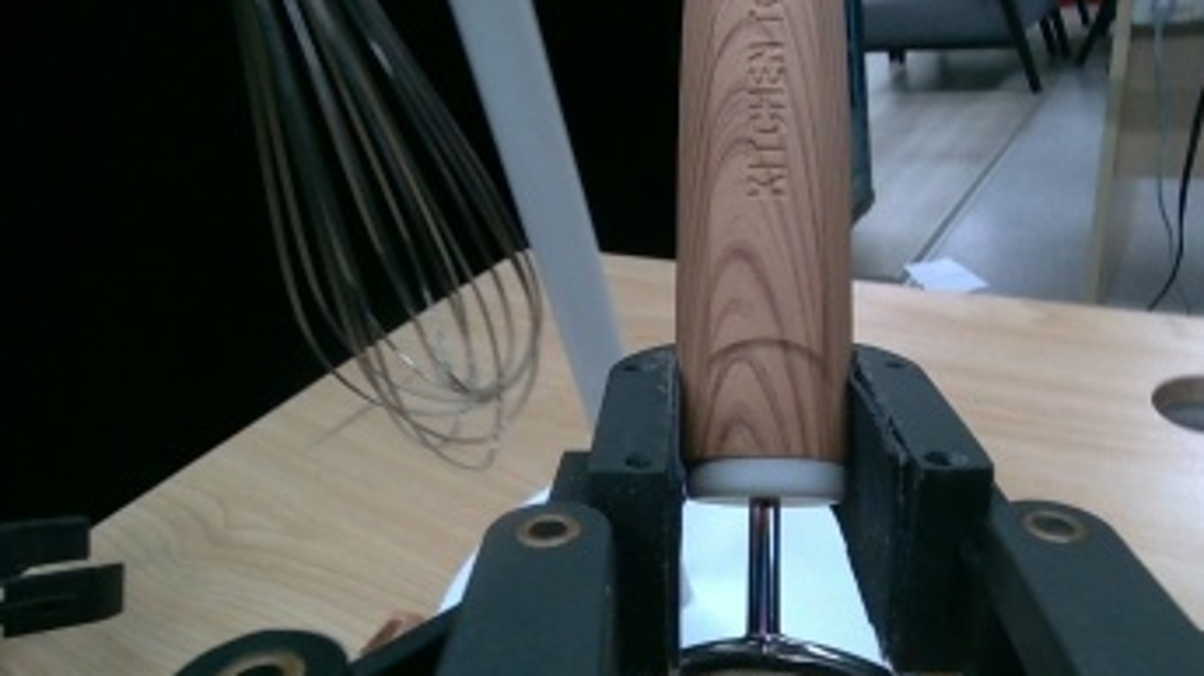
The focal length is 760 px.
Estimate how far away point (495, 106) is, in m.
0.199
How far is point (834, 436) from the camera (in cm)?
9.8
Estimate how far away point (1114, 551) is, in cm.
7.1
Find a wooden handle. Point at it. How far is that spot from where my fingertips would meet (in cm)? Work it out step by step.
Where the fingertips would meet: at (775, 446), depth ~ 11.2 cm
Wooden handle: at (764, 117), depth ~ 10.2 cm
Ahead = object depth - fingertip depth = 10.2 - 11.2 = -1.0 cm
Right of the fingertips ~ -0.2 cm
Down from the fingertips ~ -4.5 cm
Total distance = sqrt(ahead**2 + right**2 + down**2) = sqrt((-1.0)**2 + (-0.2)**2 + (-4.5)**2) = 4.6 cm
